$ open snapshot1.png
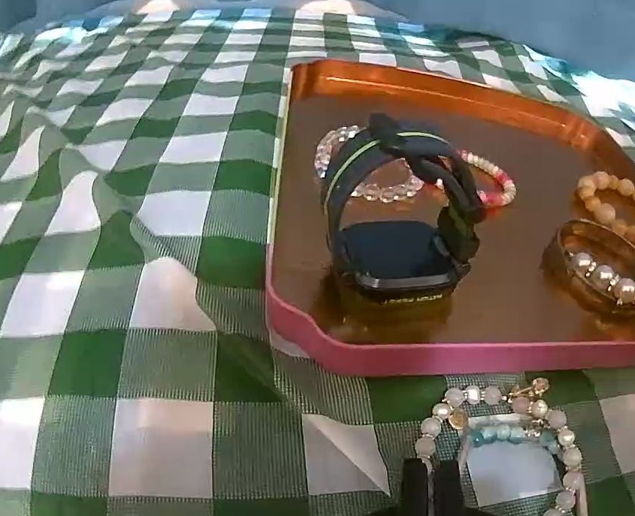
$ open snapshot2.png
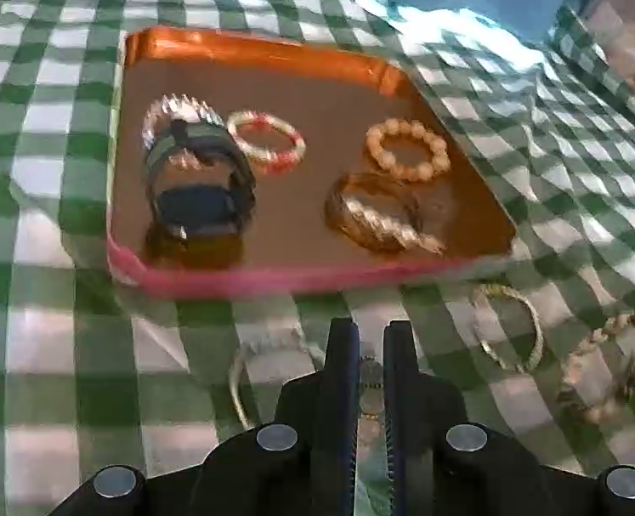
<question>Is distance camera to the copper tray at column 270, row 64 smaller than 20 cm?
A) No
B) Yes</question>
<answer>A)</answer>
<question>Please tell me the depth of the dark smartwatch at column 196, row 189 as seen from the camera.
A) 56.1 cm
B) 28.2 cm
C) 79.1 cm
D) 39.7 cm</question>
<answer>B)</answer>
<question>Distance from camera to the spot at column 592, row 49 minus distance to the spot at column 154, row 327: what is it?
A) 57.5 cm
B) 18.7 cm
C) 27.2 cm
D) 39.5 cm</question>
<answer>D)</answer>
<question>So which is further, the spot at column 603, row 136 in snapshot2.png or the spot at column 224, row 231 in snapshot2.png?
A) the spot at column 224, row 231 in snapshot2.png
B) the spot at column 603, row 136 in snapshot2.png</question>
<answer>B)</answer>
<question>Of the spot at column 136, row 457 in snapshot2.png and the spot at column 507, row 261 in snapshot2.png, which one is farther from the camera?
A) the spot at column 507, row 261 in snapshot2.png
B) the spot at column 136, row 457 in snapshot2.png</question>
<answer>A)</answer>
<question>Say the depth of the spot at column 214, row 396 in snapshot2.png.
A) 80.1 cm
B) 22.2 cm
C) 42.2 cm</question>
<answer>B)</answer>
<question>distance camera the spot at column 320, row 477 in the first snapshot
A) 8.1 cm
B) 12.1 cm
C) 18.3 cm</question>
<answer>B)</answer>
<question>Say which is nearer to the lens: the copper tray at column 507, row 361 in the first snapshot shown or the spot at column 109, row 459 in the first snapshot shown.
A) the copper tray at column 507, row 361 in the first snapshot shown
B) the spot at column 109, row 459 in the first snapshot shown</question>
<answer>B)</answer>
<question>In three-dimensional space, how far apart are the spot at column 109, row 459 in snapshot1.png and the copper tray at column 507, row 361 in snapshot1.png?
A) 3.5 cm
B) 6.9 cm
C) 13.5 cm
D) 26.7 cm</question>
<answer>C)</answer>
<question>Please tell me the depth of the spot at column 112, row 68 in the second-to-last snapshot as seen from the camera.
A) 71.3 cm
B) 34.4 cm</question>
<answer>B)</answer>
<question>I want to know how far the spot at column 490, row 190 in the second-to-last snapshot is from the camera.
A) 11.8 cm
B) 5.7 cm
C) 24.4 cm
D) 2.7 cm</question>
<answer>C)</answer>
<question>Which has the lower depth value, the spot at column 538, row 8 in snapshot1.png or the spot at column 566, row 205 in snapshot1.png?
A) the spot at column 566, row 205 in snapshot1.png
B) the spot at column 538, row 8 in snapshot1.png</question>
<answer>A)</answer>
